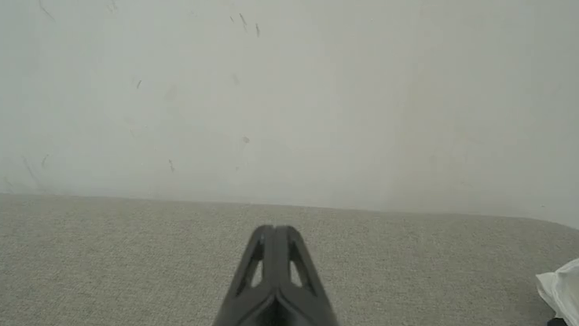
estimated depth of the spot at (187, 157) ... 60 cm
the spot at (379, 300) vs the spot at (132, 137) nearer ... the spot at (379, 300)
the spot at (159, 177) depth from viewpoint ... 62 cm
the spot at (560, 133) depth value ... 51 cm
viewer distance to the spot at (18, 159) ... 64 cm
sensor-to-spot at (545, 139) distance ... 52 cm
